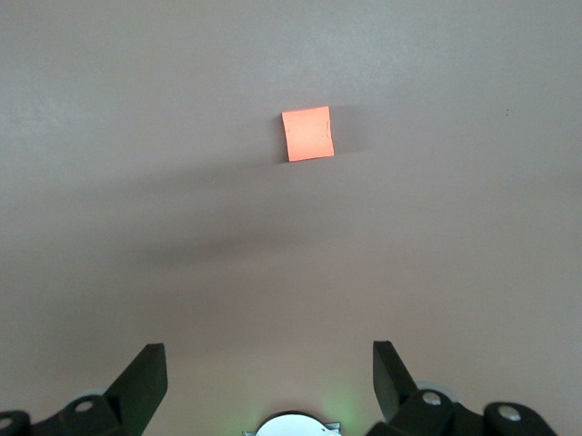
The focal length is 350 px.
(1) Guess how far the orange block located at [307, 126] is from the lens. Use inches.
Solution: ~18.2 inches
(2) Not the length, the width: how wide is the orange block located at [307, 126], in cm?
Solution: ~6.0 centimetres
